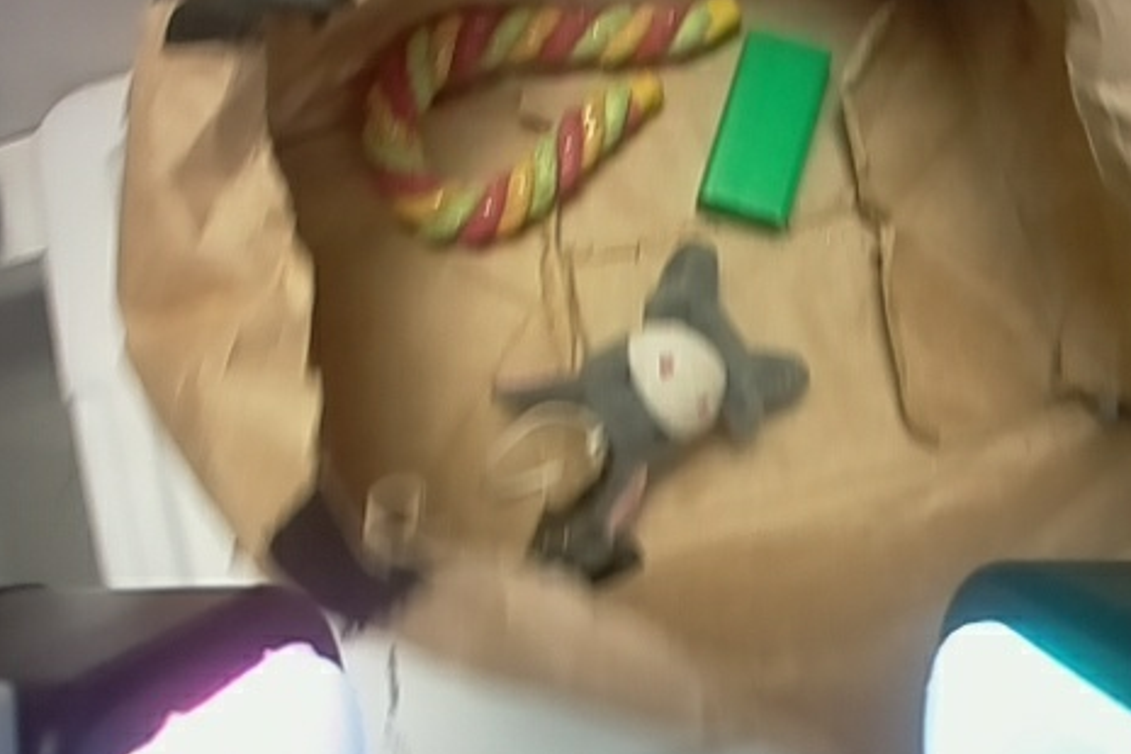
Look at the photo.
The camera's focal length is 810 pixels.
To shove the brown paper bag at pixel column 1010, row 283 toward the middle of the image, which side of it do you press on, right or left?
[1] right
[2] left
[1] right
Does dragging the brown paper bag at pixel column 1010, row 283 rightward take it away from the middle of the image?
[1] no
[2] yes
[2] yes
